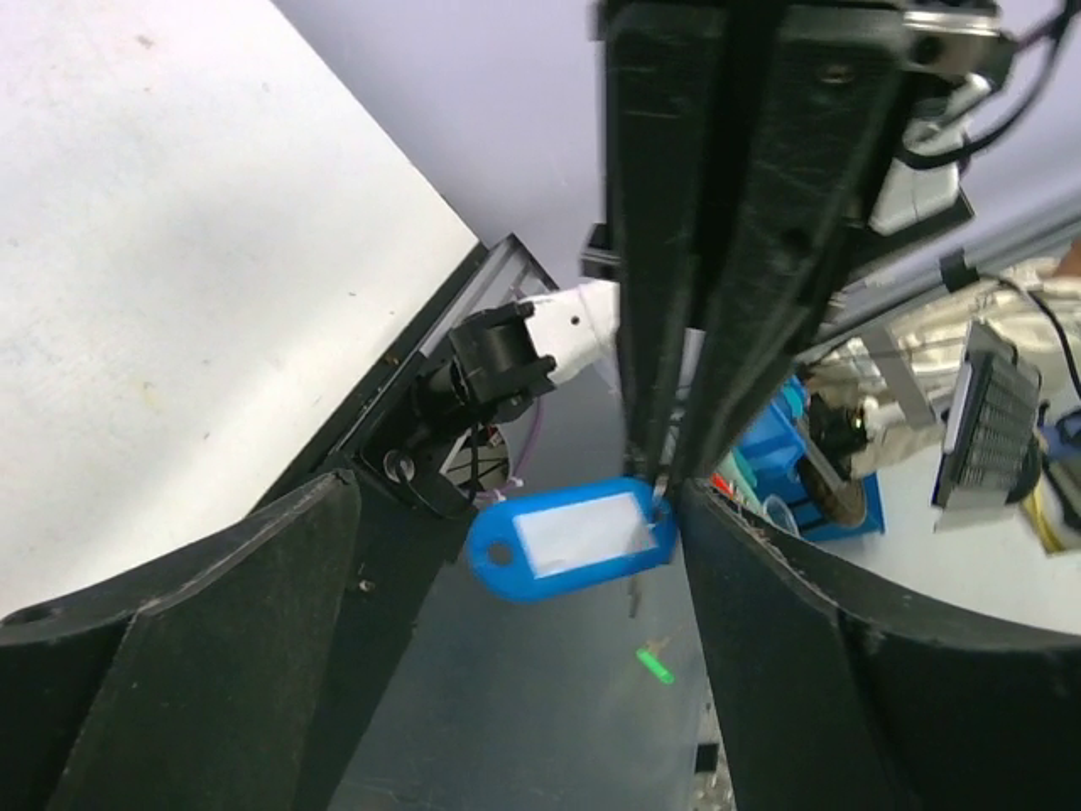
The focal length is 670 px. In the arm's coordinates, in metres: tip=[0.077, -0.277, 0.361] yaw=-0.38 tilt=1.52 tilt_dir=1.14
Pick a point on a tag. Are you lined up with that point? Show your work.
Tag: at (534, 548)
Spot straight below the gripper: (56, 702)
Offset right in the picture ≈ 0.000 m
Offset up in the picture ≈ -0.016 m, after correcting for the viewing angle (in raw pixels, the point is above the landing spot)
Picture right, in the arm's axes = (cos(yaw), sin(yaw)) = (cos(-0.38), sin(-0.38)) = (0.929, -0.371)
Picture up, in the arm's axes = (-sin(yaw), cos(yaw)) = (0.371, 0.929)
Move = offset right * picture right + offset up * picture up = 0.000 * (0.929, -0.371) + (-0.016) * (0.371, 0.929) = (-0.006, -0.015) m
New position = tip + move = (0.077, -0.277) + (-0.006, -0.015) = (0.071, -0.292) m
Distance to move = sqrt((-0.006)^2 + (-0.015)^2) = 0.016 m
Lined up (within 0.02 m)? 0.016 < 0.02, so yes
